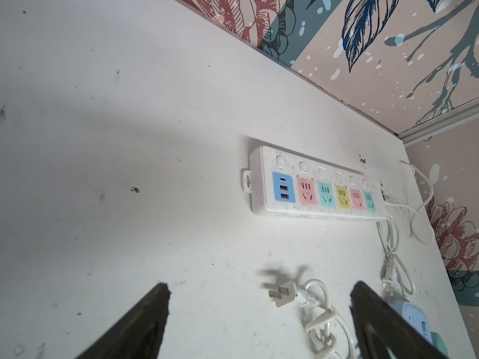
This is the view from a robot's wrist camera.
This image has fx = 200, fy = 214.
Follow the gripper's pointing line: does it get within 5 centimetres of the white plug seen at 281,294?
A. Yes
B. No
B.
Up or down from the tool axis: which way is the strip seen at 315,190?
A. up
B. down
B.
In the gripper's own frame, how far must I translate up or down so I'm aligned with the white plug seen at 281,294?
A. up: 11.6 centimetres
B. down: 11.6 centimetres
B.
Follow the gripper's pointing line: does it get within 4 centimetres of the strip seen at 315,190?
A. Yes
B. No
B.
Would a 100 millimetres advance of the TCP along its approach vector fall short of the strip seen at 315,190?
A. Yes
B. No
A.
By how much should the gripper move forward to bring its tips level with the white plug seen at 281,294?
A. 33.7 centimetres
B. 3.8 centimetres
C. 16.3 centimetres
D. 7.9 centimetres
D.
